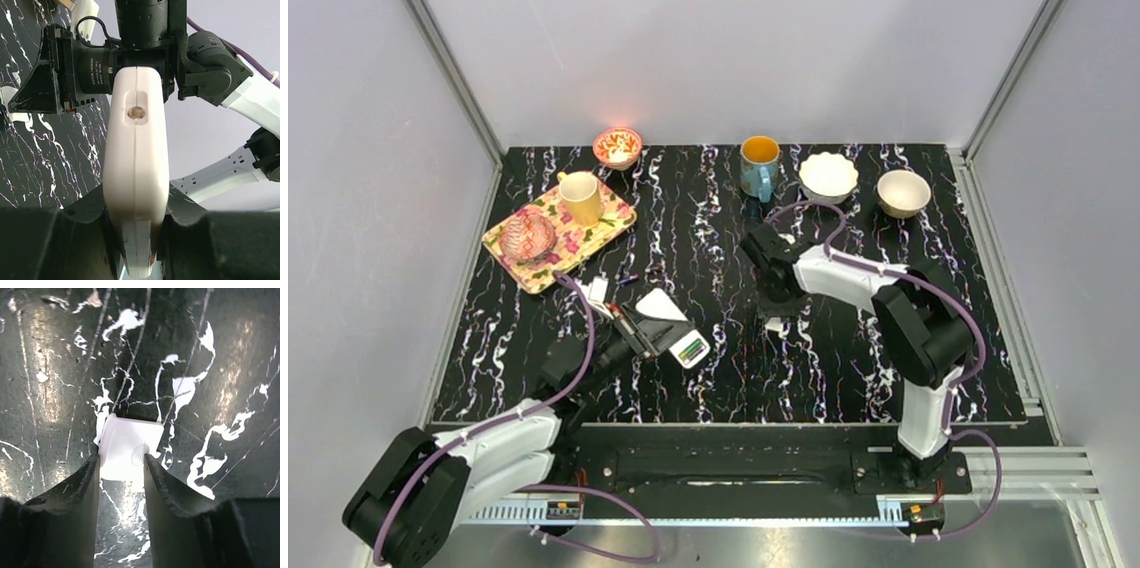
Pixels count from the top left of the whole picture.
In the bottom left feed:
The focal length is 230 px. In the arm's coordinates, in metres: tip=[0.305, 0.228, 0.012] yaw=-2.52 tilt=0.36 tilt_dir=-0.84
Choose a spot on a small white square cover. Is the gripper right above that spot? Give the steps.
Small white square cover: pixel (129, 445)
Going straight down, the gripper lands at: (123, 455)
Offset right in the picture ~ 0.004 m
Offset up in the picture ~ 0.008 m
Picture right, in the arm's axes = (cos(yaw), sin(yaw)) = (cos(-2.52), sin(-2.52)) = (-0.813, -0.582)
Picture up, in the arm's axes = (-sin(yaw), cos(yaw)) = (0.582, -0.813)
Move = offset right * picture right + offset up * picture up = 0.004 * (-0.813, -0.582) + 0.008 * (0.582, -0.813) = (0.001, -0.009) m
New position = tip + move = (0.305, 0.228) + (0.001, -0.009) = (0.306, 0.219) m
Distance to move = sqrt(0.001**2 + (-0.009)**2) = 0.009 m
Lined up (within 0.02 m)? 0.009 < 0.02, so yes
